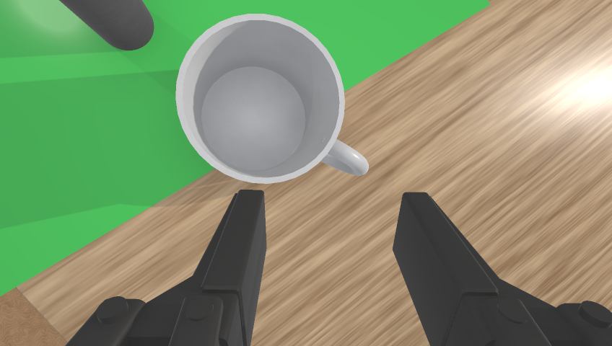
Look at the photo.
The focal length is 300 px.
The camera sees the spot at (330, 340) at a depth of 10.1 inches.
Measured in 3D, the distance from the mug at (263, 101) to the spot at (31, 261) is 7.5 inches.
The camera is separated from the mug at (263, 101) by 8.9 inches.
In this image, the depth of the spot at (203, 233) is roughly 9.0 inches.
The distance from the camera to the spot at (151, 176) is 8.5 inches.
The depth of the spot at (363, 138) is 9.9 inches.
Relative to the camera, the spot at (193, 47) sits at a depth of 5.5 inches.
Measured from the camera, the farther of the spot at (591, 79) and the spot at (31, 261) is the spot at (591, 79).
